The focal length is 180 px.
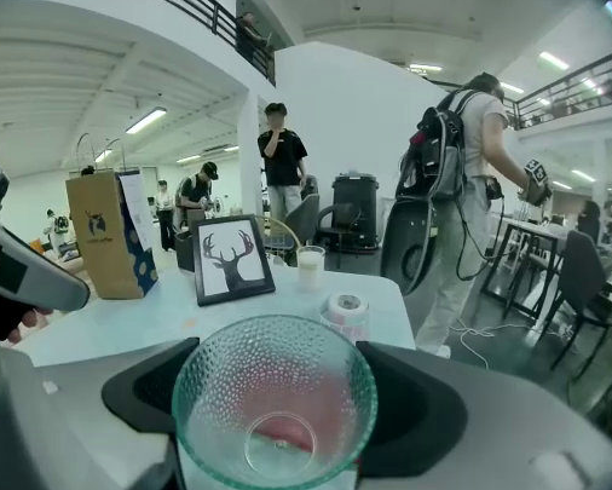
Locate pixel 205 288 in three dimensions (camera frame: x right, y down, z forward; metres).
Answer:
(-0.185, 0.080, 0.300)

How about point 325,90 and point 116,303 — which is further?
point 325,90

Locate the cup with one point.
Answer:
[276,403]

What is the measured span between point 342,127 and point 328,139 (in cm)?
29.0

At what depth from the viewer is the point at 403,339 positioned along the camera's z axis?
0.224m

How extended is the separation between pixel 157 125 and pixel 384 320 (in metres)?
4.801

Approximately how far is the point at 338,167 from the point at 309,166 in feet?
1.482

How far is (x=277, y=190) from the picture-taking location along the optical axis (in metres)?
1.943

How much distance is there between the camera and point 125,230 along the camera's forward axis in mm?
246

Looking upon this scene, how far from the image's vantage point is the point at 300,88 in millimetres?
2577

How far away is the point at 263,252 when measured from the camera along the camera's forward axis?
0.384 meters

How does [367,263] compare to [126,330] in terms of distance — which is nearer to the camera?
[126,330]

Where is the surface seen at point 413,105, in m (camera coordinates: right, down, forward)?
(1.639, -2.056, 2.225)

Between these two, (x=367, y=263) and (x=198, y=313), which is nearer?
(x=198, y=313)

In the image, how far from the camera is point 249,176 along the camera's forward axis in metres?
2.432

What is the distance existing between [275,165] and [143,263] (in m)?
1.707

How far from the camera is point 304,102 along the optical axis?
8.595ft

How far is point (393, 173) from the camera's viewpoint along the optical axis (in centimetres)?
253.9
